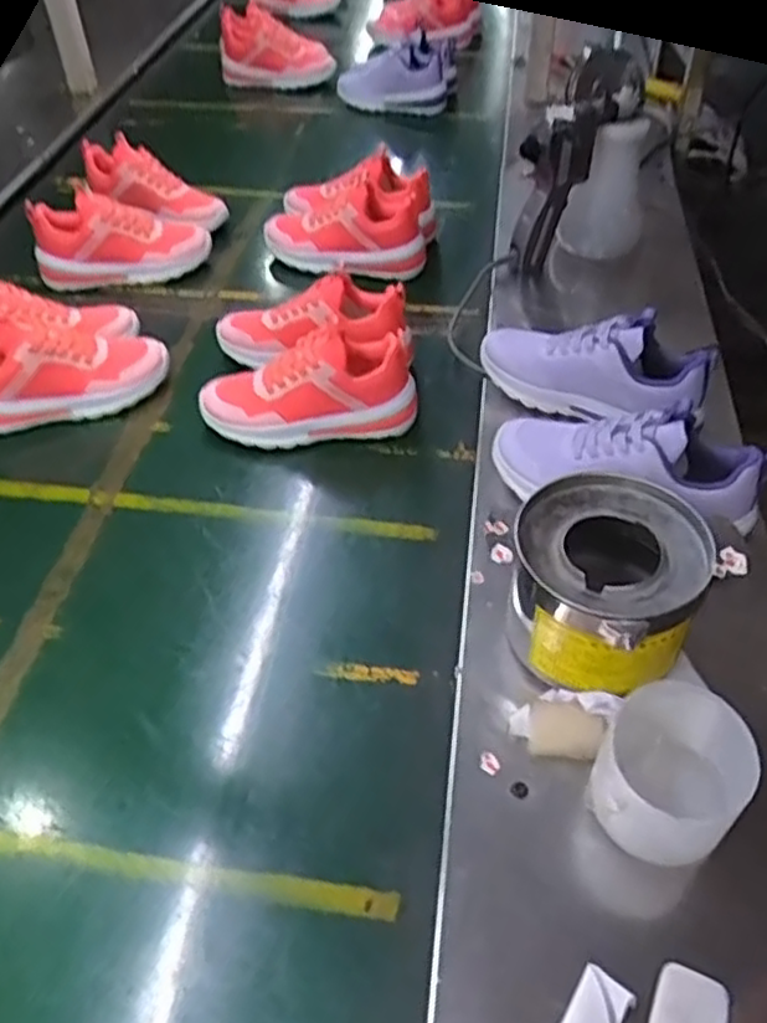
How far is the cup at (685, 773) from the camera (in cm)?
53.4
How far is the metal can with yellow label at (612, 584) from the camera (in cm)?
62.9
